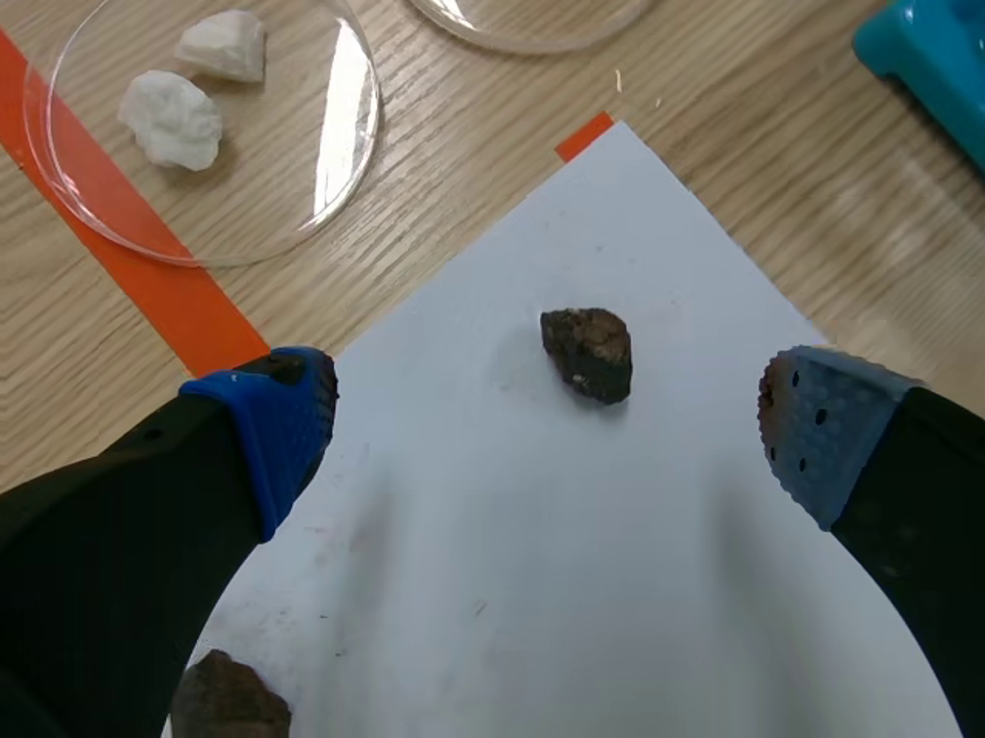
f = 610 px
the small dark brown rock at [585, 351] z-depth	14.5 cm
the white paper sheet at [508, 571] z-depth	15.7 cm
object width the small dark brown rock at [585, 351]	2.1 cm
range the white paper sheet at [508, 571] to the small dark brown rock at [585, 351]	6.1 cm
